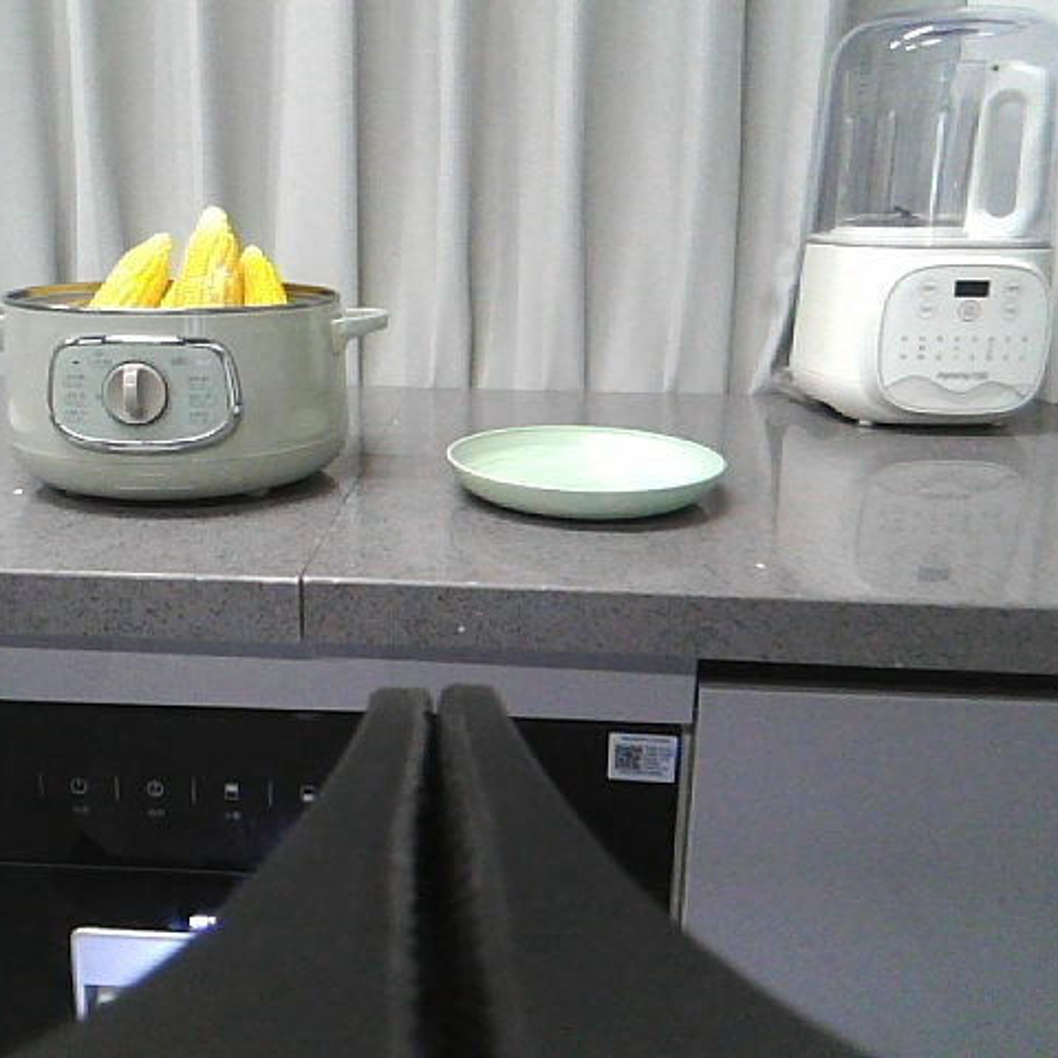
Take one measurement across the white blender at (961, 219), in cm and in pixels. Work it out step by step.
True size ≈ 21.5 cm
Opposite edges: (812, 200), (1047, 230)
Size in pixels = √((1047 − 812)² + (230 − 200)²) = 237 px
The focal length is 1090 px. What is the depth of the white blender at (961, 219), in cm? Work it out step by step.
Distance = focal length × true size ÷ size in pixels = 1090 × 21.5 ÷ 237 = 98.9 cm
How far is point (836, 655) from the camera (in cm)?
60.7
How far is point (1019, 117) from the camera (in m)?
0.976
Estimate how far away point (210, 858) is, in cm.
68.4
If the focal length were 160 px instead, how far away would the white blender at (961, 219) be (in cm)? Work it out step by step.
Distance = focal length × true size ÷ size in pixels = 160 × 21.5 ÷ 237 = 14.5 cm
